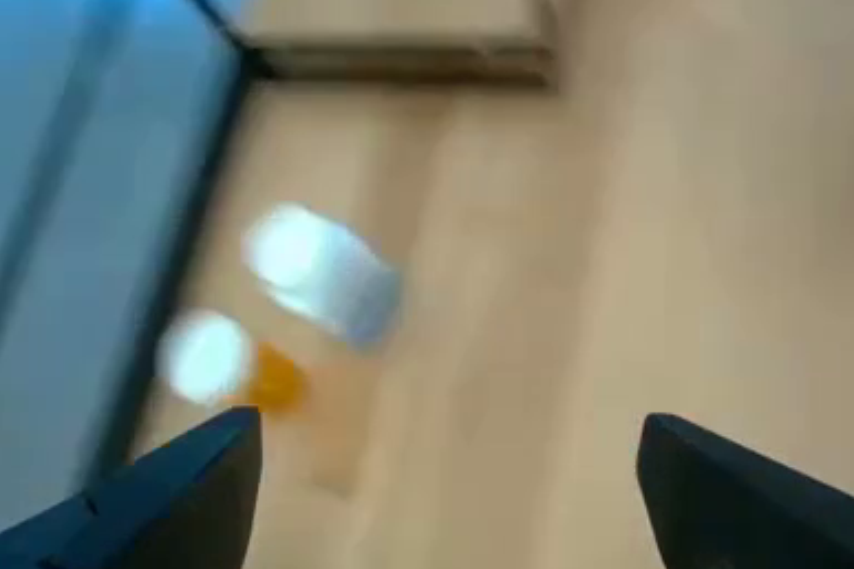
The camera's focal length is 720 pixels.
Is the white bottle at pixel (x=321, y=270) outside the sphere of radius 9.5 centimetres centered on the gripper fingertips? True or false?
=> True.
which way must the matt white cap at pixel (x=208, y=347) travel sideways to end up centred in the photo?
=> Right.
